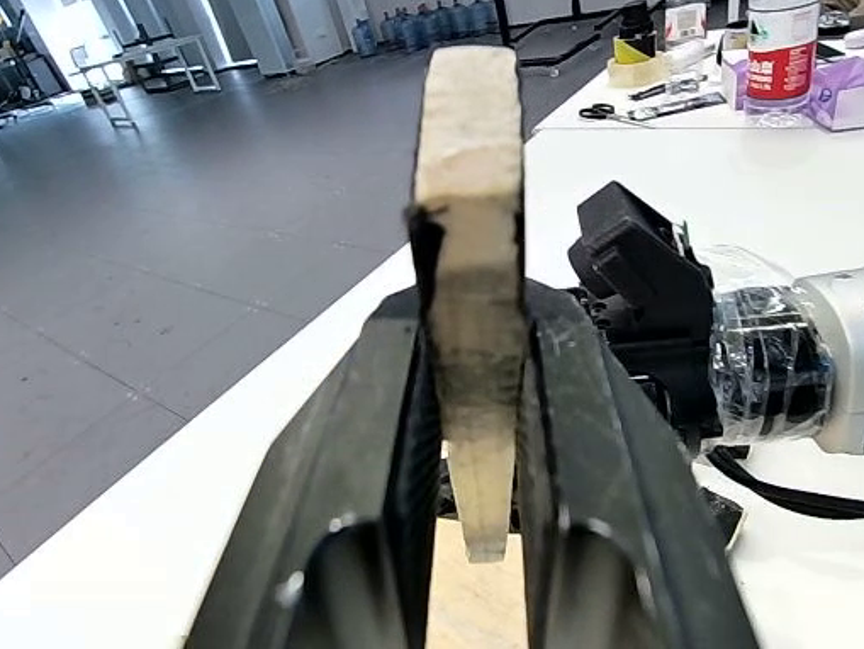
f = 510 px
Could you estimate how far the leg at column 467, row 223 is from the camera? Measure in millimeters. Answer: Roughly 63 millimeters
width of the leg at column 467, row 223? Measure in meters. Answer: Roughly 0.012 meters
